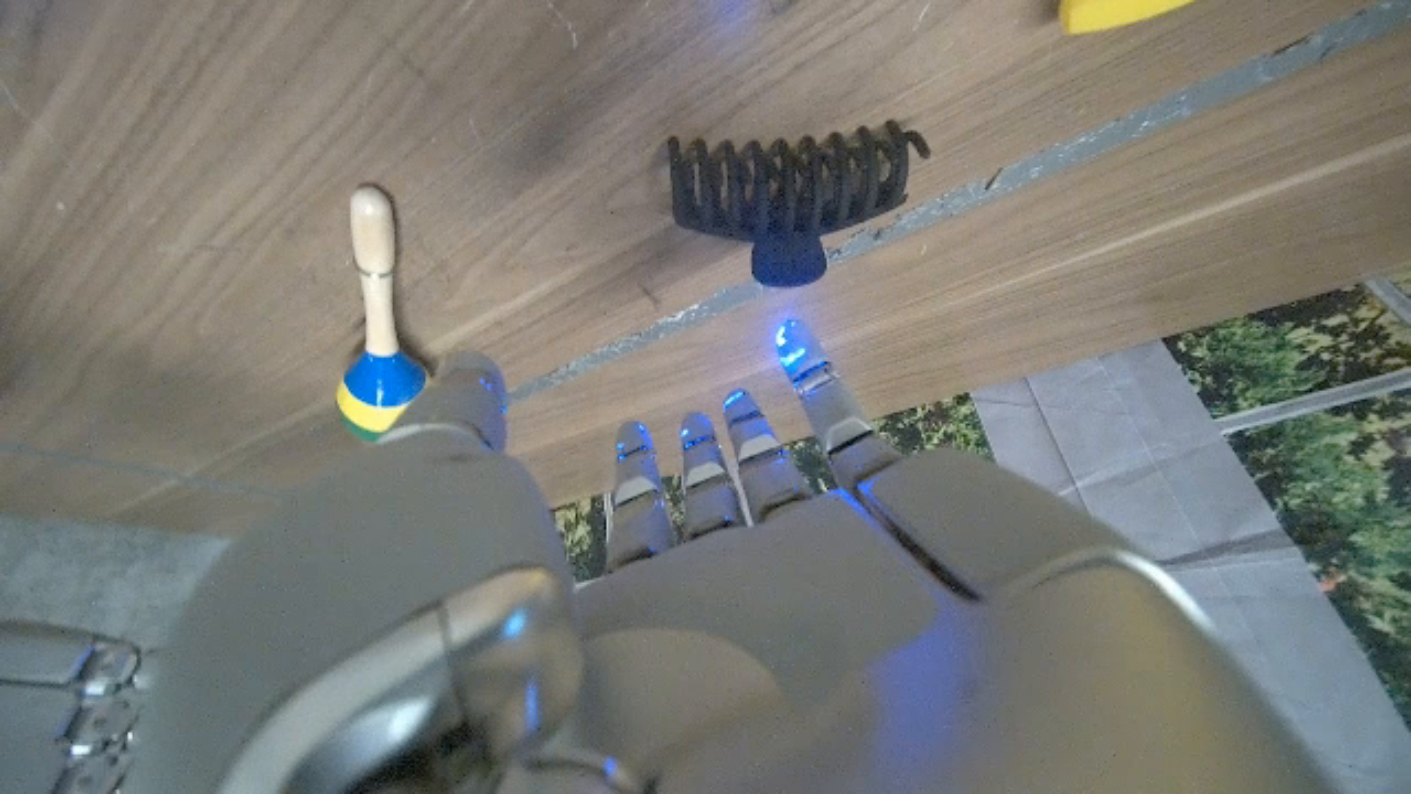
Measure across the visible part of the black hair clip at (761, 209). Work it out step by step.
Actual size ≈ 10.5 cm
Endpoints: (674, 216), (904, 198)
Size in the image = √((904 - 674)² + (216 - 198)²) = 231 px
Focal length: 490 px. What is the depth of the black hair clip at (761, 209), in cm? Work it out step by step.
Depth = focal length × actual size / size in the image = 490 × 10.5 / 231 = 22.3 cm
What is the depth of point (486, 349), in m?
0.35
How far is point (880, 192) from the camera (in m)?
0.22
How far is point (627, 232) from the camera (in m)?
0.27
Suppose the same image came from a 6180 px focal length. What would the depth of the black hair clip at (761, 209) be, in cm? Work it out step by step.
Depth = focal length × actual size / size in the image = 6180 × 10.5 / 231 = 280.9 cm
